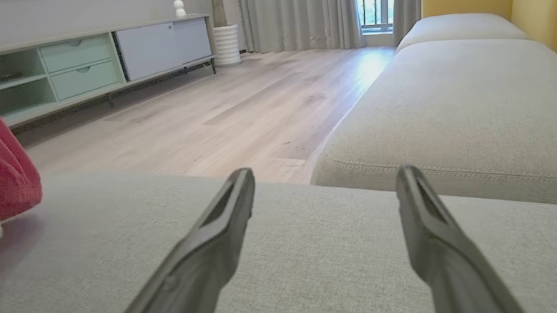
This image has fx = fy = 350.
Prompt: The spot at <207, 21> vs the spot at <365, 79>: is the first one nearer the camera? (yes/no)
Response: No.

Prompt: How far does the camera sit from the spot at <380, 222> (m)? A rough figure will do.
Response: I'd estimate 0.3 metres.

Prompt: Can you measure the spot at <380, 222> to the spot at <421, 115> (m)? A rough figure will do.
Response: About 0.3 metres.

